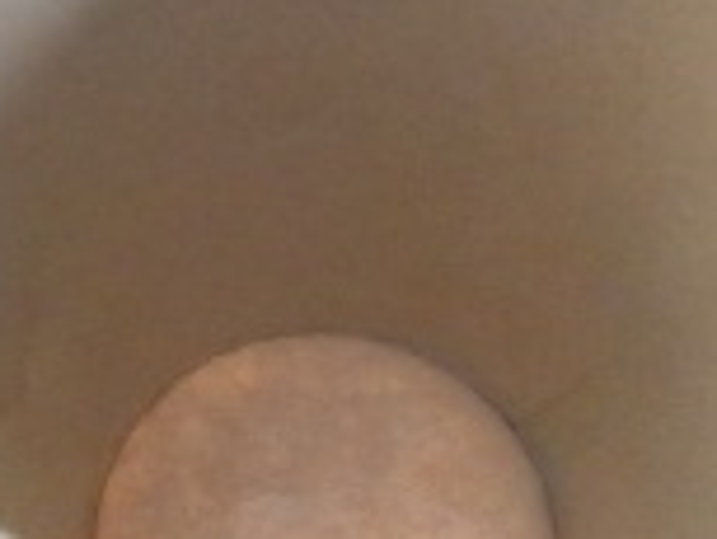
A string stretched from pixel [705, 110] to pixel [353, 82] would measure 5 cm.
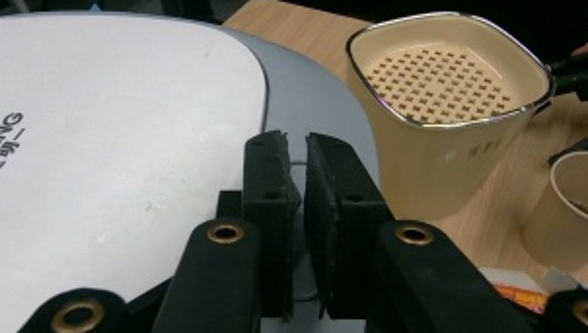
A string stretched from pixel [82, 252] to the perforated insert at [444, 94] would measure 33 cm.
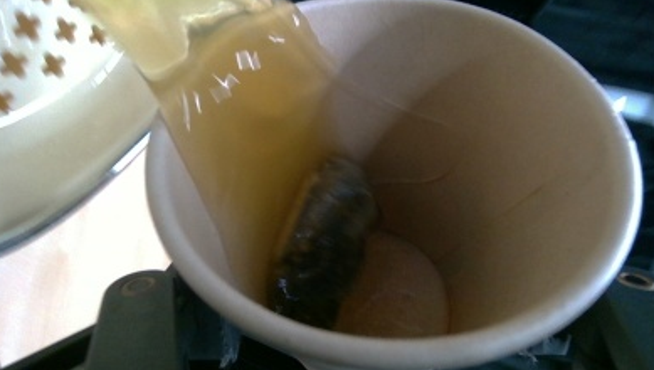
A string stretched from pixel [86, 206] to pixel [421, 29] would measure 27 cm.
